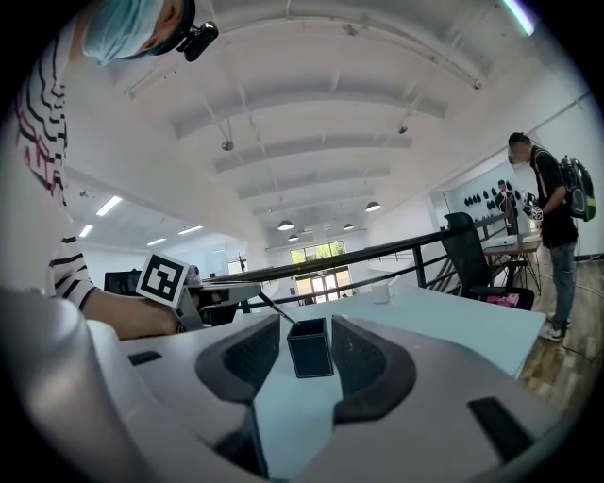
The distance between the lens and pixel [346, 137] is 11 feet.
The distance from pixel [328, 177] to pixel [176, 198] is 15 feet.
The depth of pixel [223, 172] is 11 feet.
Comparing pixel [188, 259] with pixel [176, 198], the object at greater depth is pixel [188, 259].
